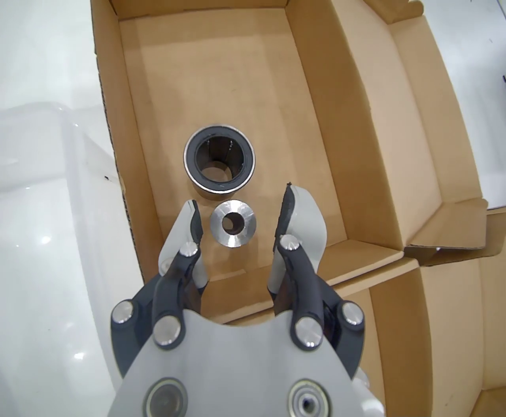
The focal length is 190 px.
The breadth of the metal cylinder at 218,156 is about 5.0 cm.
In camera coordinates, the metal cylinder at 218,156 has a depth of 18.0 cm.
